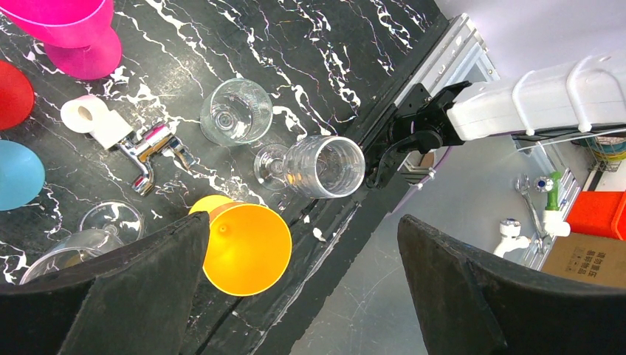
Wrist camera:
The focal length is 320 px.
<question>If only the gripper can be moved, which way, left or right, should it go in the camera image to line up with the pink cup located at [72, 35]?</question>
<answer>left</answer>
<question>With scissors working up from the picture's bottom, which of the blue cup located at [22, 173] or the pink cup located at [72, 35] do they reach first?</question>
<answer>the blue cup</answer>
<question>Looking at this photo directly, which side of the picture is the pink cup located at [72, 35] on, left or right?</question>
<answer>left</answer>
